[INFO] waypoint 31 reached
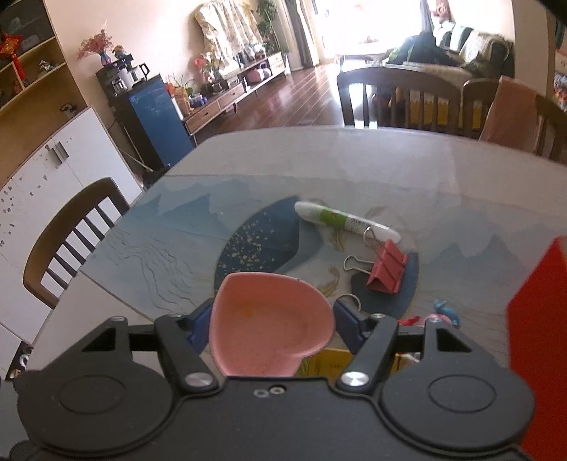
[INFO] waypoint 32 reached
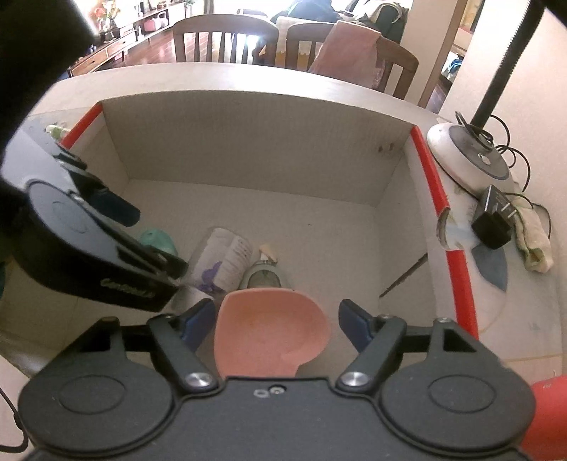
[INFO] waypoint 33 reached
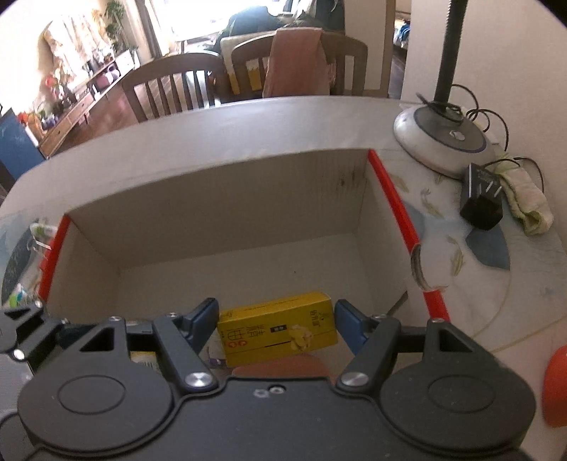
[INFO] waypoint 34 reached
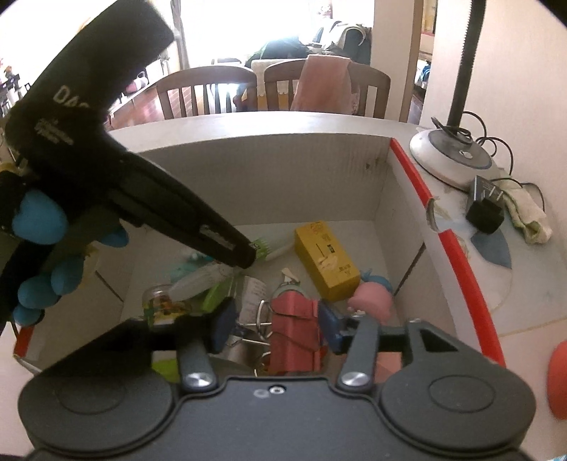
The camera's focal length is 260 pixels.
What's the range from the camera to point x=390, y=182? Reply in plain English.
The distance from the camera to point x=390, y=182 is 21.8 centimeters.
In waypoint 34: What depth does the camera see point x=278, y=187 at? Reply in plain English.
The picture puts point x=278, y=187 at a depth of 25.3 centimeters.
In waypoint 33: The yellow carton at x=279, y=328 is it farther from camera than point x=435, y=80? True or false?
False.
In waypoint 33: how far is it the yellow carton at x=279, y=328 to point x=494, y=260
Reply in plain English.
The 3D distance between the yellow carton at x=279, y=328 and point x=494, y=260 comes to 26.0 centimeters.
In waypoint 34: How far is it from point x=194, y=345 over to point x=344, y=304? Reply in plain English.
The straight-line distance between point x=194, y=345 and point x=344, y=304 is 16.8 centimeters.
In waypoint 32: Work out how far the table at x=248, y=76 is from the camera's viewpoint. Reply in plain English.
The range from the camera to the table at x=248, y=76 is 39.9 centimeters.
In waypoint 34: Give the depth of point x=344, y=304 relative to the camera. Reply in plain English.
The distance between the lens and point x=344, y=304 is 21.8 centimeters.
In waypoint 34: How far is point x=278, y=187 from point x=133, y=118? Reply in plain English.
Measured in 3D, the distance from point x=278, y=187 to point x=133, y=118 is 330.3 centimeters.
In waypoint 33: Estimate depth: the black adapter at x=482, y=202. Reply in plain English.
The distance from the camera to the black adapter at x=482, y=202 is 22.1 centimeters.
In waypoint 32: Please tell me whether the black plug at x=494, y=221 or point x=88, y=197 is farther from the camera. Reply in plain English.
Of the black plug at x=494, y=221 and point x=88, y=197, the one sitting further away is the black plug at x=494, y=221.
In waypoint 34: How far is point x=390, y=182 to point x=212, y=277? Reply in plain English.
From point x=390, y=182 to point x=212, y=277 it is 17.4 centimeters.
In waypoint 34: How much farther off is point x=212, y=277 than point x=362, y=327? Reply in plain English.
The distance from the camera to point x=212, y=277 exceeds that to point x=362, y=327 by 11.6 centimeters.
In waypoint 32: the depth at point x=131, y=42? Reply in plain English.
In camera coordinates, point x=131, y=42 has a depth of 208.9 centimeters.
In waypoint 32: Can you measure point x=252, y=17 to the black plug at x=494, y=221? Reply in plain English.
Straight-line distance, point x=252, y=17 to the black plug at x=494, y=221: 87.7 centimeters.
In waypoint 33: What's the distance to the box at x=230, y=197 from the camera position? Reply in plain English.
From the lens, the box at x=230, y=197 is about 20.6 centimeters away.
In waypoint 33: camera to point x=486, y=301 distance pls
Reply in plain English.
The scene depth at point x=486, y=301 is 20.2 centimeters.
